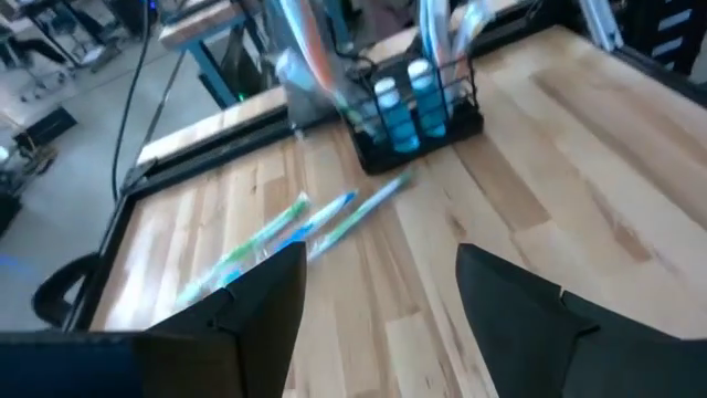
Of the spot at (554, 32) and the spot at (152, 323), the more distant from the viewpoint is the spot at (554, 32).
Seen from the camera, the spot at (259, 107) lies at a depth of 0.652 metres.
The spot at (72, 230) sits 2.296 metres from the camera.
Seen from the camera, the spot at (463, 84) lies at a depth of 0.395 metres.
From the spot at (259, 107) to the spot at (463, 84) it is 0.394 metres.
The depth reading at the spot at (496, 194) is 0.364 metres.
